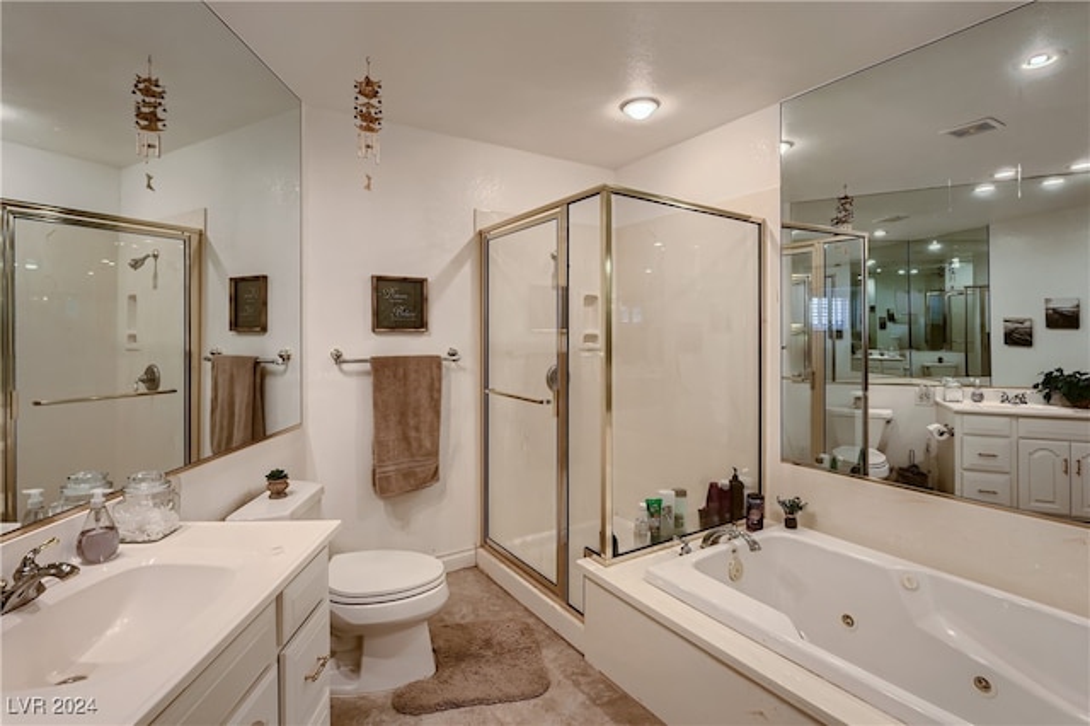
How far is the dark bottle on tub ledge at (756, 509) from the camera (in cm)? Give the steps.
Endpoints: (756, 492), (754, 531)
Physical size ≈ 17.8 cm
Size in the image = sqrt((756 - 754)^2 + (531 - 492)^2) = 39 px
Focal length ≈ 520 px
Distance from the camera = focal length * physical size / size in the image = 520 * 17.8 / 39 = 237.3 cm
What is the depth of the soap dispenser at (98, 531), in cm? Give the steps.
Endpoints: (105, 493), (82, 563)
Physical size ≈ 17.5 cm
Size in the image = sqrt((105 - 82)^2 + (563 - 493)^2) = 74 px
Distance from the camera = focal length * physical size / size in the image = 520 * 17.5 / 74 = 123.0 cm
